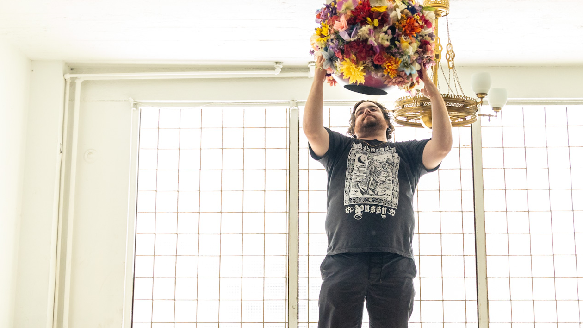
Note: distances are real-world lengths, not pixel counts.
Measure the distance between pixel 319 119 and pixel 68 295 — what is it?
3.79 metres

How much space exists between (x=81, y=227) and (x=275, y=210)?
1784mm

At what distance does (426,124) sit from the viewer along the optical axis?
127 inches

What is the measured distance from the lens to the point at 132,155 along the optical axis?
582 centimetres

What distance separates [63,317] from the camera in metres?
5.43

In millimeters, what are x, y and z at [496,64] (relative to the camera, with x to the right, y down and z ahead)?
(1941, -937, 5726)

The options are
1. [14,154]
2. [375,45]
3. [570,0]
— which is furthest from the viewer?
[14,154]

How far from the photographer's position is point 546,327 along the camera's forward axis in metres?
5.45

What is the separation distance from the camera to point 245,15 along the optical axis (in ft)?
16.0

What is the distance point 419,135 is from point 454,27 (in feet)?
4.71

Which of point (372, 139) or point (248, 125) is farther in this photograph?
point (248, 125)

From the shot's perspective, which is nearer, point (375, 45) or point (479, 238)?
point (375, 45)

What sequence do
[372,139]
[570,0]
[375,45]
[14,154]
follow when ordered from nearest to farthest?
[375,45]
[372,139]
[570,0]
[14,154]

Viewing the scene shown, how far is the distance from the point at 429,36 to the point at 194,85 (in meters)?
3.63

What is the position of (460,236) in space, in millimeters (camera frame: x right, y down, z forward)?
(1574, 669, 5571)

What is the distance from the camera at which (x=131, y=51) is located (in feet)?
18.3

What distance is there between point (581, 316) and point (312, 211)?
2.68 meters

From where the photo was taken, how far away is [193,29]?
5.11 meters

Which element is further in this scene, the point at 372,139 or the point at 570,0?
the point at 570,0

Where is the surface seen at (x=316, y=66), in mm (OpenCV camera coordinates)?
(108, -409, 2586)

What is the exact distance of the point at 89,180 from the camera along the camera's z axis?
5.72 metres

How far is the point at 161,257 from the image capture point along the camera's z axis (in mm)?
5759

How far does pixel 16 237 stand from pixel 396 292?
4.04m
